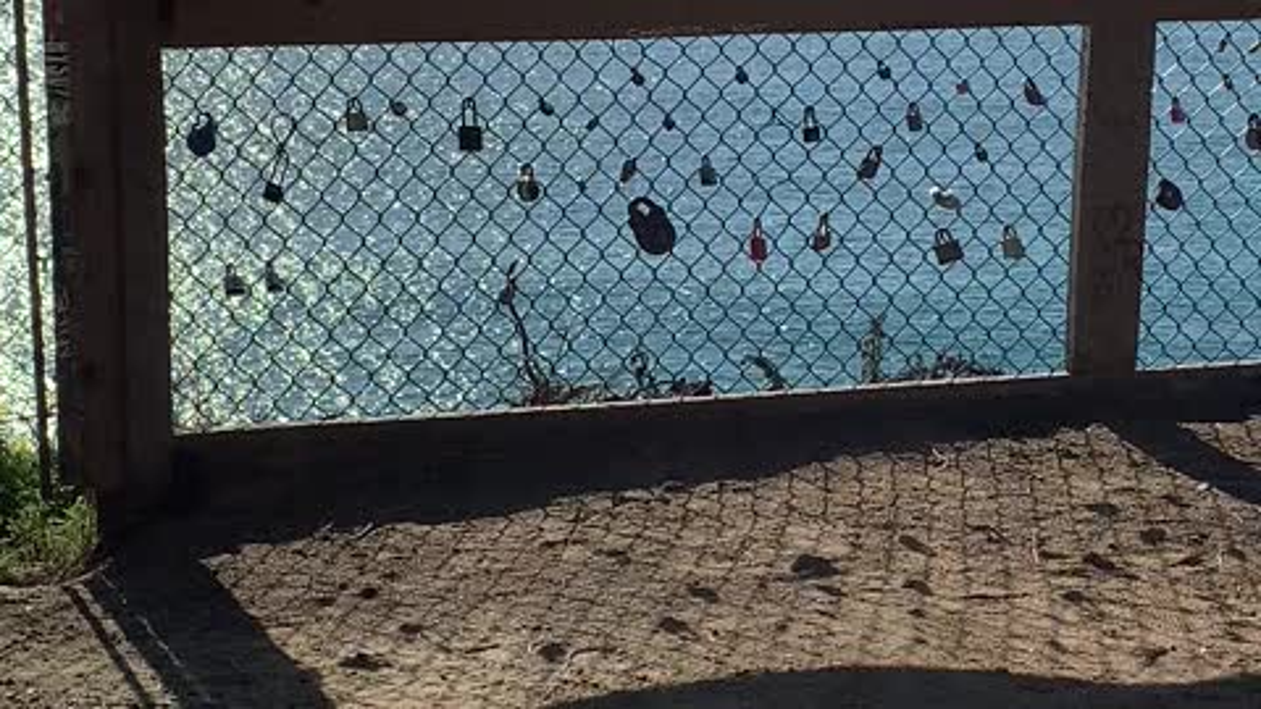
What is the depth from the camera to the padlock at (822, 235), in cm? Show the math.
Edges: (829, 214), (814, 252)
Real span across the view ~ 9.5 cm
Span in pixels = sqrt((829 - 814)**2 + (252 - 214)**2) = 41 px
Focal length ~ 2340 px
Depth = focal length * real span / span in pixels = 2340 * 9.5 / 41 = 542.2 cm
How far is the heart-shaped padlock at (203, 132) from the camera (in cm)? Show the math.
Edges: (203, 112), (203, 157)
Real span across the view ~ 9.7 cm
Span in pixels = 157 - 112 = 45 px
Depth = focal length * real span / span in pixels = 2340 * 9.7 / 45 = 504.4 cm
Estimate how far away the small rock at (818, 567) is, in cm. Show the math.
Edges: (790, 569), (839, 569)
Real span across the view ~ 9.9 cm
Span in pixels = 839 - 790 = 49 px
Depth = focal length * real span / span in pixels = 2340 * 9.9 / 49 = 472.8 cm
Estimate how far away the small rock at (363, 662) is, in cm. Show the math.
Edges: (338, 662), (389, 666)
Real span across the view ~ 9.3 cm
Span in pixels = sqrt((389 - 338)**2 + (666 - 662)**2) = 51 px
Depth = focal length * real span / span in pixels = 2340 * 9.3 / 51 = 426.7 cm
